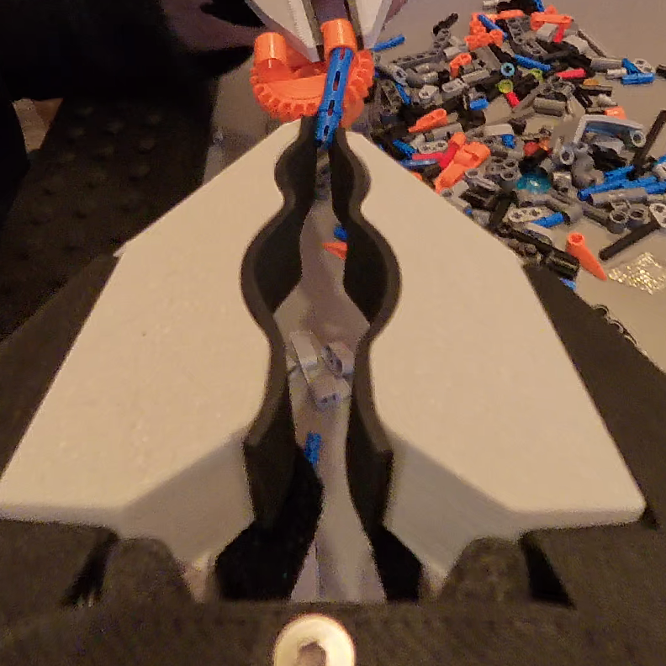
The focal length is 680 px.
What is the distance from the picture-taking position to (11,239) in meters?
0.326

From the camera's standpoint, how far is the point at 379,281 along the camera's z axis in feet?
0.331

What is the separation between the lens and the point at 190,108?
1.228 feet

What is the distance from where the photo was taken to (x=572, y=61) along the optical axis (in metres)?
0.364

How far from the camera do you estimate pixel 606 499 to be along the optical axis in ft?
0.229

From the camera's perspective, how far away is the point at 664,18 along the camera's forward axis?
383 mm

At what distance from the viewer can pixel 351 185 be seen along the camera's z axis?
4.43 inches
